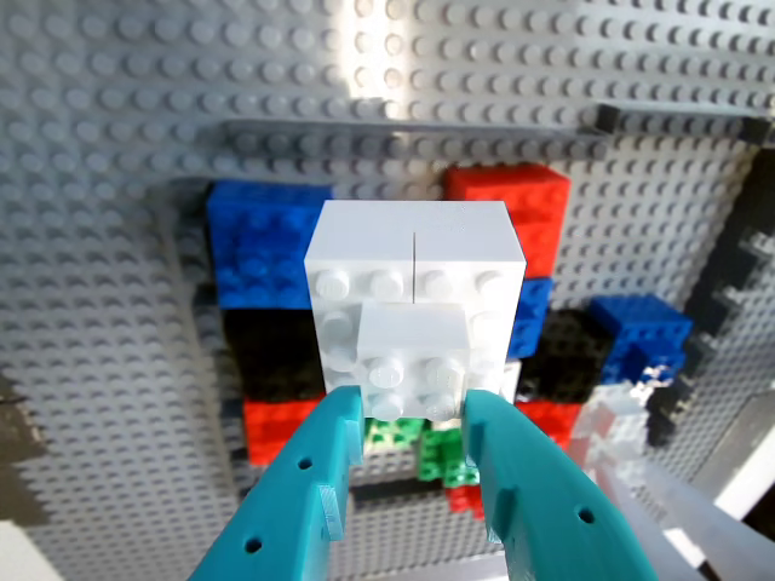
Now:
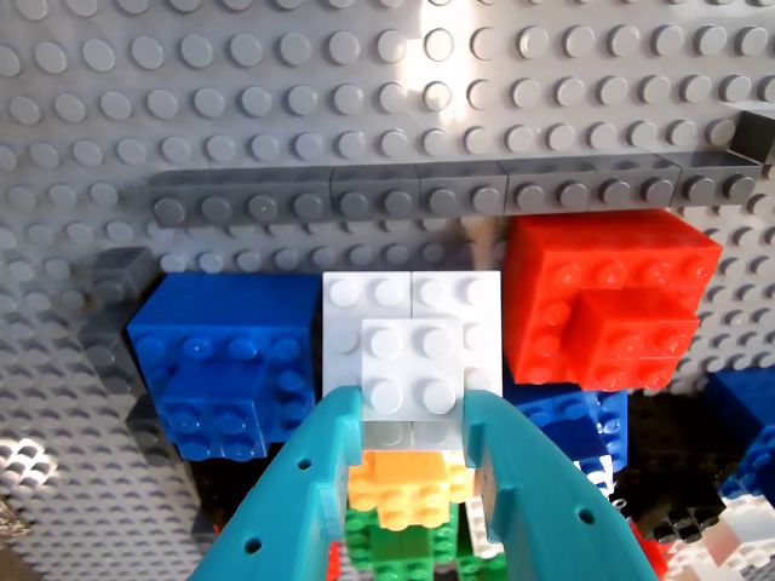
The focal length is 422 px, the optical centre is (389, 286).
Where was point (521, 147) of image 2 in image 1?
[446, 116]
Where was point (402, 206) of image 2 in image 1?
[372, 150]
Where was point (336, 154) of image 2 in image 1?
[328, 115]
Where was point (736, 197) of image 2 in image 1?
[576, 151]
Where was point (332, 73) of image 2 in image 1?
[328, 62]
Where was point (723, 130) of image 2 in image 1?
[570, 110]
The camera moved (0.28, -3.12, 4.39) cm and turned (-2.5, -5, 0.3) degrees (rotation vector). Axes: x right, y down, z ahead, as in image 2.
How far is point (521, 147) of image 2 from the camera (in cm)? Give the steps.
Same point in image 1: (446, 116)
Lens distortion: small
With the camera's turn undone = (446, 116) rotated by (2.5, 5, -0.3) degrees = (485, 91)
Disparity in y = 91 - 147 = -56 px
Pixels from centre = 91 - 286 = -195 px
Depth = (focal length · move down - pixels from centre · move ahead) / disparity = (422 · (-3.12) - (-195) · 4.39) / (-56) = (-1316.64 - (-856.05)) / (-56) = -460.59 / (-56) = 8.2 cm
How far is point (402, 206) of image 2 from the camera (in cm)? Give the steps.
Same point in image 1: (372, 150)
Lens distortion: small
With the camera's turn undone = (372, 150) rotated by (2.5, 5, -0.3) degrees = (408, 129)
Disparity in y = 129 - 206 = -77 px
Pixels from centre = 129 - 286 = -157 px
Depth = (focal length · move down - pixels from centre · move ahead) / disparity = (422 · (-3.12) - (-157) · 4.39) / (-77) = (-1316.64 - (-689.23)) / (-77) = -627.41 / (-77) = 8.1 cm
